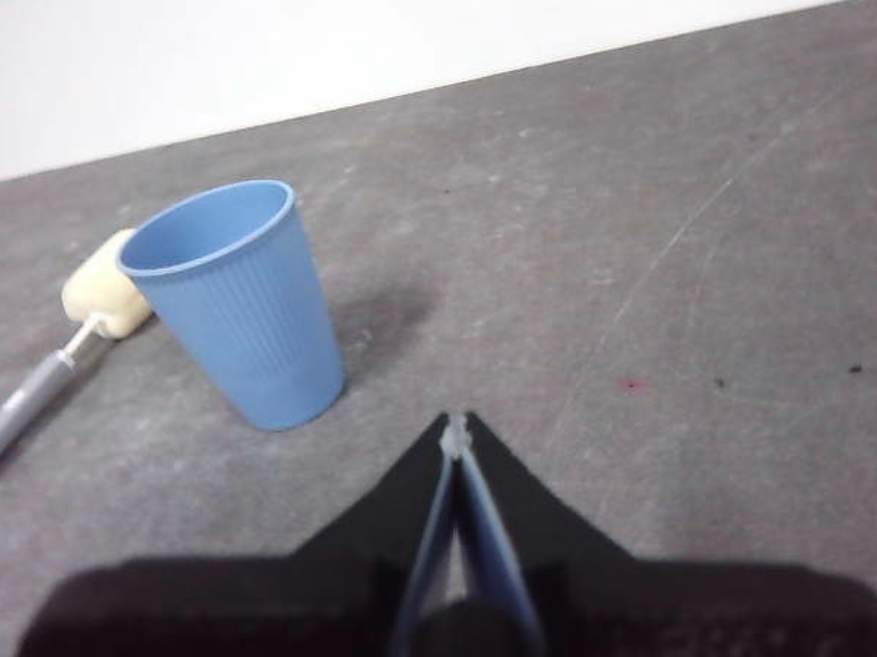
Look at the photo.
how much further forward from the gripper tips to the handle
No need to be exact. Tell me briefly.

It's 9 inches.

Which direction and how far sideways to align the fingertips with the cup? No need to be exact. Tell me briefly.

Close to 4 inches left.

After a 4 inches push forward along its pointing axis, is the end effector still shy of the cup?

Yes

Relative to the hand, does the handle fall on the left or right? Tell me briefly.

Going by the photo, left.

